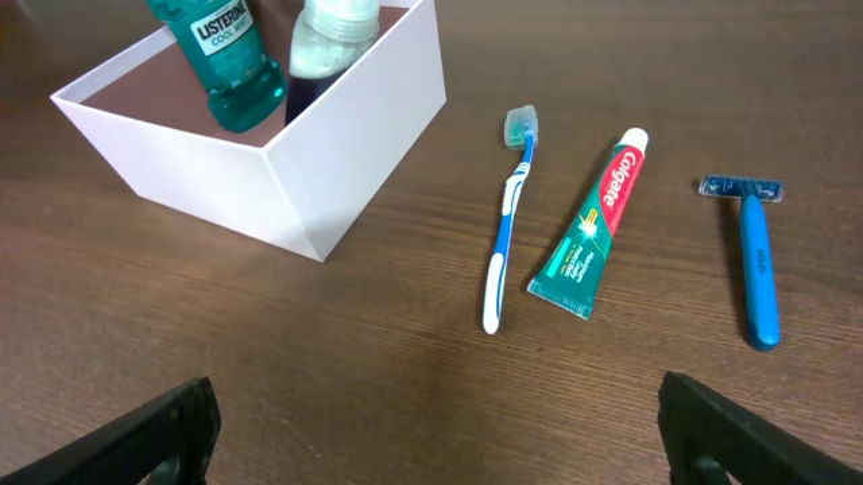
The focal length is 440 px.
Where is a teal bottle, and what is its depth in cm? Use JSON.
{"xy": [211, 24], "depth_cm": 32.8}
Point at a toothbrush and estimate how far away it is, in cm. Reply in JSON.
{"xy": [522, 121], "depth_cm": 32.7}
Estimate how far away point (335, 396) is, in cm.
22.4
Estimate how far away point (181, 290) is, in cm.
28.7
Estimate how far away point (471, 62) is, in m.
0.422
